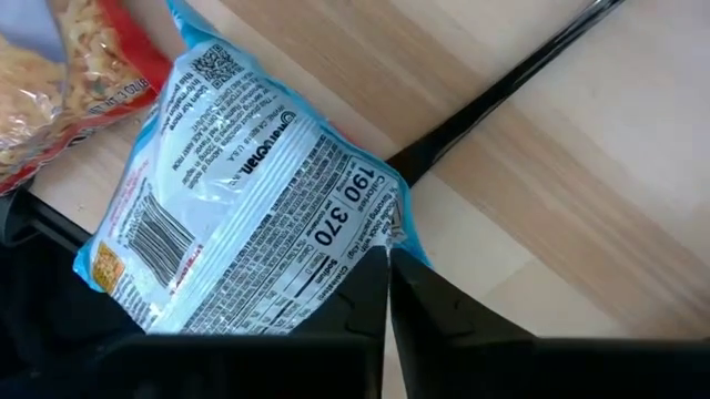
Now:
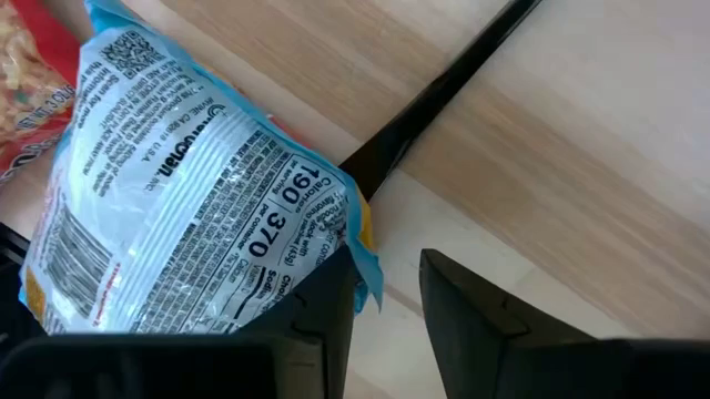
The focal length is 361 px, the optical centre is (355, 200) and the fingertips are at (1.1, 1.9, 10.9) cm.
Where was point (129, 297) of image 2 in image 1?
[207, 273]
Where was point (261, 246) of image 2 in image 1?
[325, 236]
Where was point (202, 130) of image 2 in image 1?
[279, 135]
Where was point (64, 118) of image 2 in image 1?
[129, 106]
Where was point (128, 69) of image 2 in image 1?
[215, 80]
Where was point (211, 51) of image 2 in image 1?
[271, 56]
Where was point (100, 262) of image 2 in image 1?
[182, 243]
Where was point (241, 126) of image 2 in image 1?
[309, 132]
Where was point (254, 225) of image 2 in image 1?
[320, 217]
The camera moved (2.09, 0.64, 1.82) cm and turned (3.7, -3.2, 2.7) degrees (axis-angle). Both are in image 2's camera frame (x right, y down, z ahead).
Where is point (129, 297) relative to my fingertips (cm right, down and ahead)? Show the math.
Match in image 1: (207, 273)
Lens distortion: small
With the camera's turn undone = (207, 273) rotated by (-3.7, 3.2, -2.7) degrees = (232, 302)
Shift in x = 232 - 129 = 103 px
Pixels from centre = 232 - 355 = -123 px
Depth = (focal length * move right - pixels from centre * move ahead) / shift = (361 * 2.09 - (-123) * 1.82) / 103 = (754.49 - (-223.86)) / 103 = 978.35 / 103 = 9.5 cm
Right of the camera = (x - centre x) * depth / focal length = (129 - 355) * 9.5 / 361 = -5.9 cm
Down from the camera = (y - centre y) * depth / focal length = (297 - 200) * 9.5 / 361 = 2.6 cm
Offset = (right, down, depth) - fingertips = (-5.9, 2.6, 9.5) - (1.1, 1.9, 10.9) = (-7.0, 0.7, -1.4) cm
If I closed now, would that point be between the fingertips? no
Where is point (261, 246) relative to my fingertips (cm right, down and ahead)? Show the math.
Match in image 1: (325, 236)
Lens distortion: small
With the camera's turn undone = (325, 236) rotated by (-3.7, 3.2, -2.7) degrees = (347, 260)
Shift in x = 347 - 261 = 86 px
Pixels from centre = 347 - 355 = -8 px
Depth = (focal length * move right - pixels from centre * move ahead) / shift = (361 * 2.09 - (-8) * 1.82) / 86 = (754.49 - (-14.56)) / 86 = 769.05 / 86 = 8.9 cm
Right of the camera = (x - centre x) * depth / focal length = (261 - 355) * 8.9 / 361 = -2.3 cm
Down from the camera = (y - centre y) * depth / focal length = (246 - 200) * 8.9 / 361 = 1.1 cm
Offset = (right, down, depth) - fingertips = (-2.3, 1.1, 8.9) - (1.1, 1.9, 10.9) = (-3.4, -0.8, -2.0) cm
If I closed now, would that point be between the fingertips? maybe
